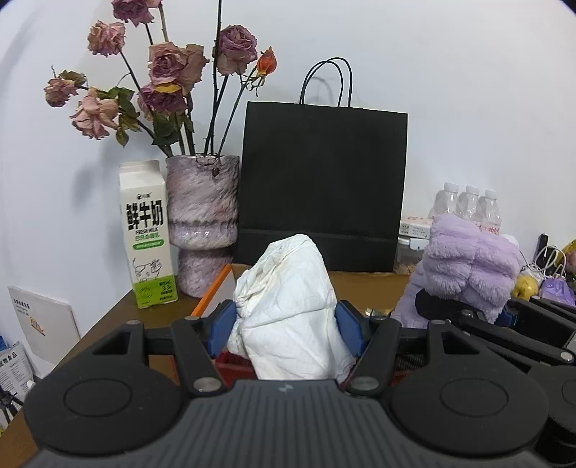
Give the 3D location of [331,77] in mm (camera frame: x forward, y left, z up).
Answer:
(443, -85, 310)

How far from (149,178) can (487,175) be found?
2.248 feet

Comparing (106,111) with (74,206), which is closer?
(106,111)

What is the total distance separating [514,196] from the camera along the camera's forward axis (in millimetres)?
490

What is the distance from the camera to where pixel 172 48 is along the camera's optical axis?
24.1 centimetres

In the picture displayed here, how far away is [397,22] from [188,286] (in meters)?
0.678

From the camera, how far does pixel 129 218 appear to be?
13.62 inches

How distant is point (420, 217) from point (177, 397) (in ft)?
1.693

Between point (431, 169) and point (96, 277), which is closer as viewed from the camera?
point (431, 169)

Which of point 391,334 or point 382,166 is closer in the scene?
point 391,334

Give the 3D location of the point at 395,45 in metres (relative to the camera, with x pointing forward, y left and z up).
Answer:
(0.413, -0.225, 0.402)

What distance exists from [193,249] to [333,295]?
0.984 feet

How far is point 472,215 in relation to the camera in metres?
0.493

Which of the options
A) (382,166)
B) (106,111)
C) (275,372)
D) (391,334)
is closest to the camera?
(391,334)

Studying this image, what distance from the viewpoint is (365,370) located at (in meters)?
0.066

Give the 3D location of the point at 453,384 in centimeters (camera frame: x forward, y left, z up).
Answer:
(5.1, -4.2, -3.7)

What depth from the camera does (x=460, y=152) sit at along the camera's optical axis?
0.472 metres

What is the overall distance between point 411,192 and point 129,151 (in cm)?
59.6

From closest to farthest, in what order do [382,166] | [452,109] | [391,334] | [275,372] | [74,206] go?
[391,334], [275,372], [382,166], [452,109], [74,206]

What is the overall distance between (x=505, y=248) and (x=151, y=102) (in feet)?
1.239

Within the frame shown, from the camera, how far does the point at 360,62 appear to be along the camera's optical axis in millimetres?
430

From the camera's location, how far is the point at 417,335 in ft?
0.303

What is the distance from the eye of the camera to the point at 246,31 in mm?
269
